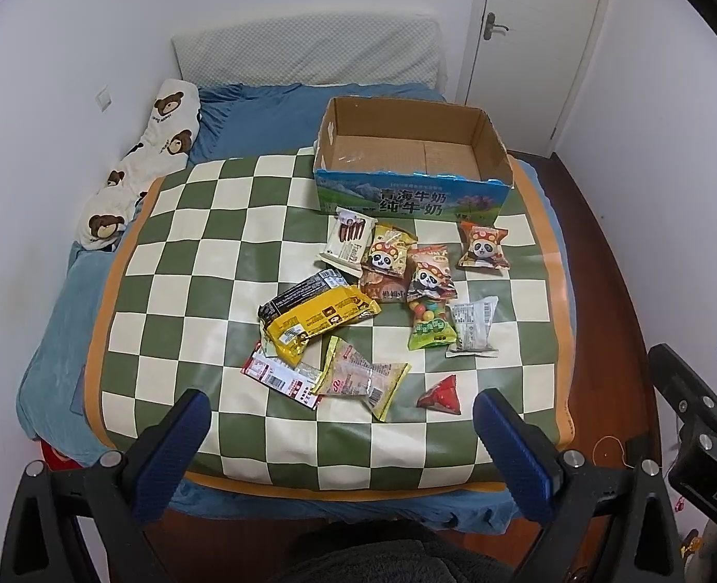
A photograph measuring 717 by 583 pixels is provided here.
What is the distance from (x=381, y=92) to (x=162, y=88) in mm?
1201

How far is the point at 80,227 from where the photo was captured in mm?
866

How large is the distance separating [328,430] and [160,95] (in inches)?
70.64

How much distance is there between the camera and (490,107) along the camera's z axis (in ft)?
5.85

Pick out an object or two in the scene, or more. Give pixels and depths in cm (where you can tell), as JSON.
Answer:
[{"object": "yellow bar", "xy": [323, 316], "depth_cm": 33.6}, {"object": "white packet", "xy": [473, 329]}, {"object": "green-and-cream checkered mat", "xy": [173, 256]}, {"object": "grey pillow", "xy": [307, 51], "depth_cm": 141.4}, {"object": "red triangular packet", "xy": [440, 396]}, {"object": "bear-print pillow", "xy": [147, 163], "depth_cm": 108.2}]

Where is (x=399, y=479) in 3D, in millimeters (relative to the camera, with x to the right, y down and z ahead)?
(48, 207, 309)

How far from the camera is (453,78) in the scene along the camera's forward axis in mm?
1632

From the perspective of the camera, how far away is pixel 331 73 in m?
1.53

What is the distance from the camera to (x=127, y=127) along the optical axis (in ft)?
3.56

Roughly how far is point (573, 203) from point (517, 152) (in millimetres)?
598

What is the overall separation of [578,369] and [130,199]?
1.98m

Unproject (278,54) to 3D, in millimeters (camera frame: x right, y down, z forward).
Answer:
(-426, -1350, 1416)

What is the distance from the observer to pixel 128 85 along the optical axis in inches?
39.68

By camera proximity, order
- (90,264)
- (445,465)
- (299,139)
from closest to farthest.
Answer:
(445,465) < (90,264) < (299,139)

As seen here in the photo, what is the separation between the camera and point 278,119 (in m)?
1.35

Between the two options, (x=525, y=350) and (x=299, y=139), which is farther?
(x=299, y=139)

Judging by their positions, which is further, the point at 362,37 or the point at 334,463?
the point at 362,37

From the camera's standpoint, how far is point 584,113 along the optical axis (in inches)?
62.45
